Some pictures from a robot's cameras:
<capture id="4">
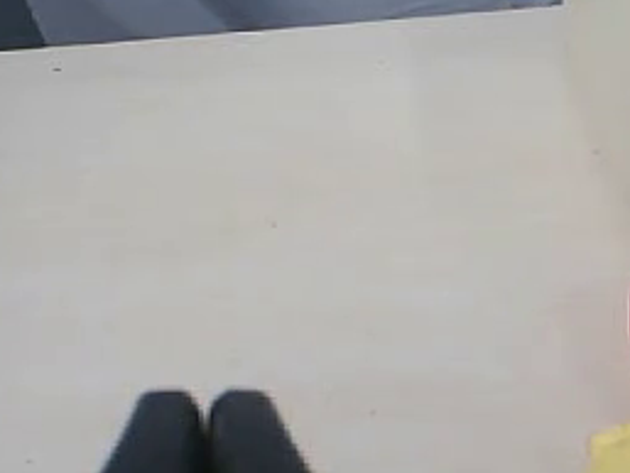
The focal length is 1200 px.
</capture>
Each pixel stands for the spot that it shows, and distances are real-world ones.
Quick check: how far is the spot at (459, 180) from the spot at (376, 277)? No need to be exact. about 8cm
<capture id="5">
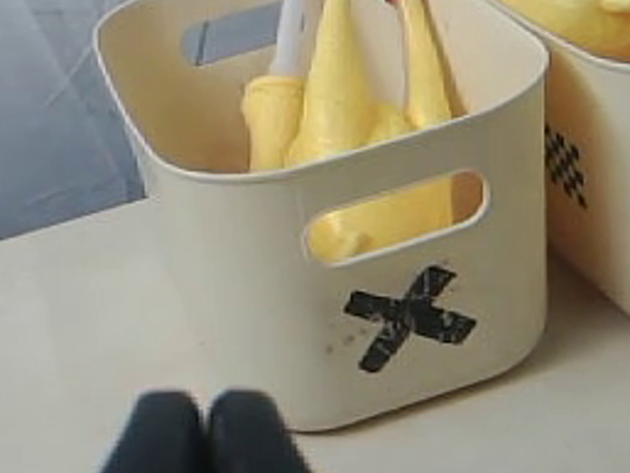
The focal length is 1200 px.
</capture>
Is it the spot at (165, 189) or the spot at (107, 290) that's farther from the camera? the spot at (107, 290)
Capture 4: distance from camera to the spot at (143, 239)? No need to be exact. about 51cm
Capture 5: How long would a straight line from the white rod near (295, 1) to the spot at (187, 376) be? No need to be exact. about 22cm
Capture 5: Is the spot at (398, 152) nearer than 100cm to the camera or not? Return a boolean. true
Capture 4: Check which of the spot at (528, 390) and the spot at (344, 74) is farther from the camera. the spot at (344, 74)
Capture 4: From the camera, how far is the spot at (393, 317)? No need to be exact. about 46cm
